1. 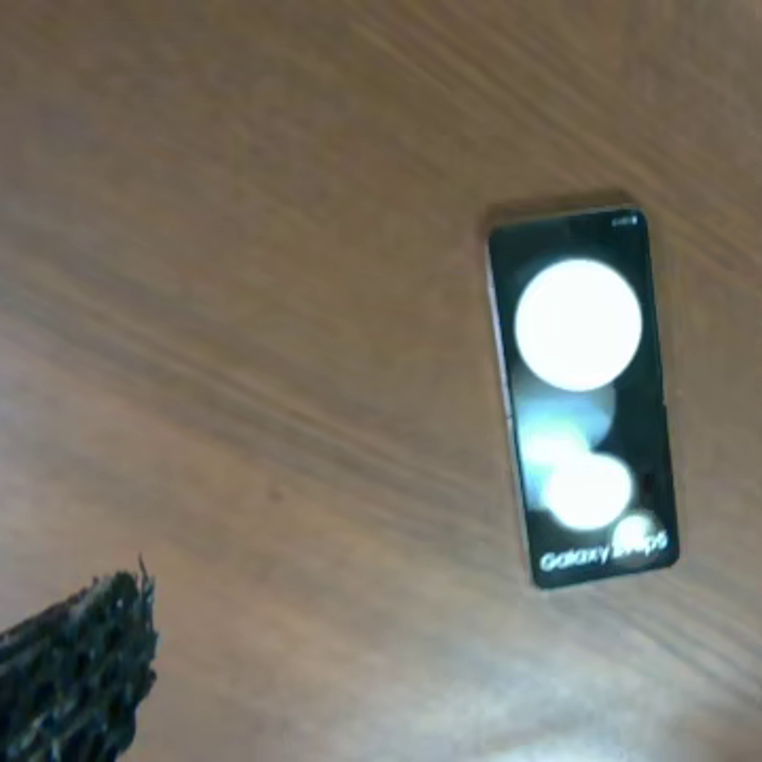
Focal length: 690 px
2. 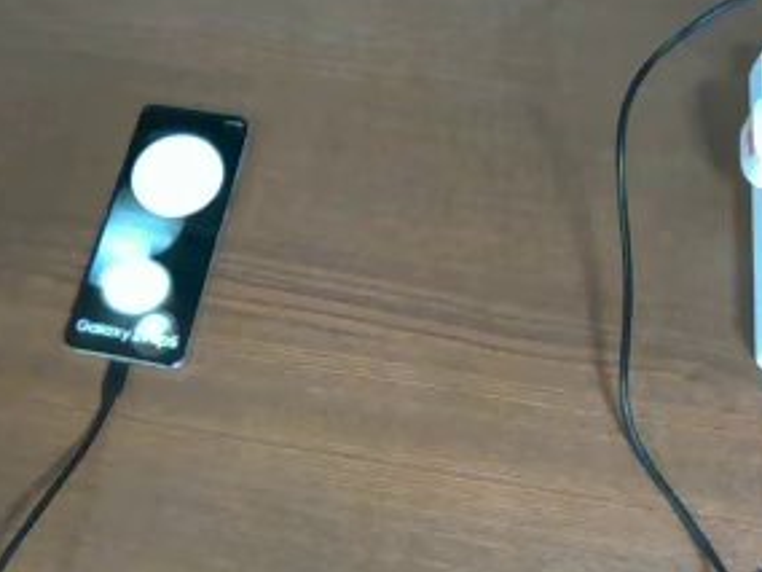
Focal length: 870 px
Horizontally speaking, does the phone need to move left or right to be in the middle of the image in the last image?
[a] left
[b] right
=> [b]
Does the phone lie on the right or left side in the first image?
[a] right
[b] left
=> [a]
